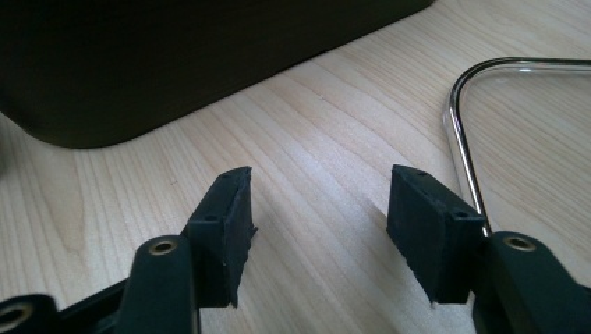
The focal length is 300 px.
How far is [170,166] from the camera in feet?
0.399

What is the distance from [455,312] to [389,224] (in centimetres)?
3.1

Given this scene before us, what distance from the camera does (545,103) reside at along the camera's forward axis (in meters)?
0.137

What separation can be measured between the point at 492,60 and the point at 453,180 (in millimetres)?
73

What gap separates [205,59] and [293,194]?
0.063m

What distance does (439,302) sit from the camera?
2.77 inches

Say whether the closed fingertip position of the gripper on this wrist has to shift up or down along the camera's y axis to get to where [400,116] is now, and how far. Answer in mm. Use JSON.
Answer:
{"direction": "up", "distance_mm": 29}

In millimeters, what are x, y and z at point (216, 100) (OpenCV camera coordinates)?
(-36, -30, 138)

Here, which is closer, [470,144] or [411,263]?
[411,263]

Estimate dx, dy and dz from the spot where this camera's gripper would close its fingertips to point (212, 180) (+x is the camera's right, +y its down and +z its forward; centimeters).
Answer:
(-4.1, -0.1, 0.5)

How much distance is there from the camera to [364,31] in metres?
0.160

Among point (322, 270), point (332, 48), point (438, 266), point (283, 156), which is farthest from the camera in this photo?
point (332, 48)

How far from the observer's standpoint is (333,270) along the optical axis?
0.328 feet

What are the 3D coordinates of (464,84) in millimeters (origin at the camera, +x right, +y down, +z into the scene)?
(79, -39, 141)

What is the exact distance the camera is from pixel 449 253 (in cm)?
6.6

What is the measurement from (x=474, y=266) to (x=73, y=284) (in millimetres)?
118

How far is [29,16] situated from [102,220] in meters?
0.067

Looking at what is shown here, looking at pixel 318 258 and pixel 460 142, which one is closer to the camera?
pixel 318 258

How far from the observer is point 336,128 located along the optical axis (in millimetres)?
131

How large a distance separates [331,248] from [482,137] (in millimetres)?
82

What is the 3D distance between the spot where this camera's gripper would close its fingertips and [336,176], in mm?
10

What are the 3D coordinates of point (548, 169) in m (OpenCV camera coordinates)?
(0.100, 0.001, 0.119)

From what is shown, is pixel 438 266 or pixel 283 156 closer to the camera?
pixel 438 266

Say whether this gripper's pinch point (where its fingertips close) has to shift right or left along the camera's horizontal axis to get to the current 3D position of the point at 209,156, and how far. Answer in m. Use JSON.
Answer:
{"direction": "left", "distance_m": 0.044}

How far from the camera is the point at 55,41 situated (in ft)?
0.283

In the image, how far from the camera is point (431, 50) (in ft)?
0.518

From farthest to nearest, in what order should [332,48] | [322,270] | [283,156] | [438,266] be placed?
[332,48], [283,156], [322,270], [438,266]
